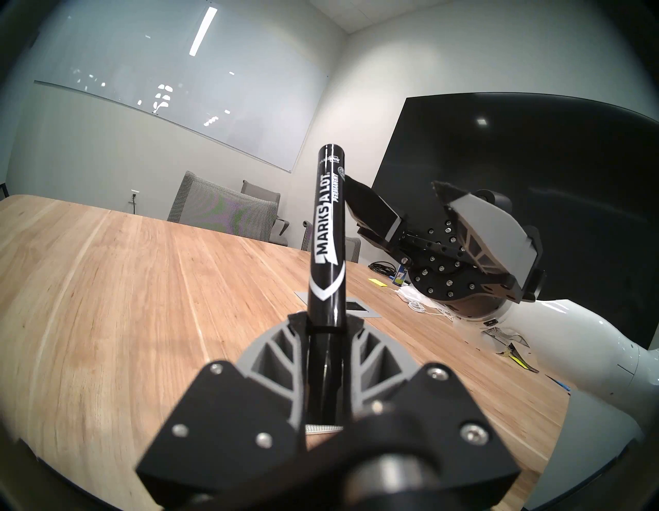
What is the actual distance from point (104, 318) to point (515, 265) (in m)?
0.440

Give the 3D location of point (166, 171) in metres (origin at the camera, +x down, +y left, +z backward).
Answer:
(-0.762, 1.490, -2.150)

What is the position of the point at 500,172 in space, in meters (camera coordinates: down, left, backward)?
(-0.384, -0.813, -1.091)

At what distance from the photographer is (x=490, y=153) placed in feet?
3.733

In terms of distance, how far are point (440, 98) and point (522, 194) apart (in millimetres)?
813

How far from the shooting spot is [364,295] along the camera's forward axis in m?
0.886

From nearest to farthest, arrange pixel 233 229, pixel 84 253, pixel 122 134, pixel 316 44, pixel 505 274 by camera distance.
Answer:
pixel 505 274 < pixel 84 253 < pixel 233 229 < pixel 122 134 < pixel 316 44

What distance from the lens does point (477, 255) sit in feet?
0.446

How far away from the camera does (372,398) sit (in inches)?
2.75

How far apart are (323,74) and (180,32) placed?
1540 mm

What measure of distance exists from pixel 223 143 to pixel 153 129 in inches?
25.04

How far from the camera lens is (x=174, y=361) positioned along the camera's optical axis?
280 millimetres

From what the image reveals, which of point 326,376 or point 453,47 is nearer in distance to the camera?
point 326,376

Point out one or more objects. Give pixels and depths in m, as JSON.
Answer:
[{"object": "thick black cylindrical plastic marker", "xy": [327, 227], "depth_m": 0.136}]

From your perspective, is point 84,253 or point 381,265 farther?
point 381,265

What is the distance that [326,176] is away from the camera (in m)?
0.162

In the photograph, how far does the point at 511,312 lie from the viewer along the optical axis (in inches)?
9.28

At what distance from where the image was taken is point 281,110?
8.344ft
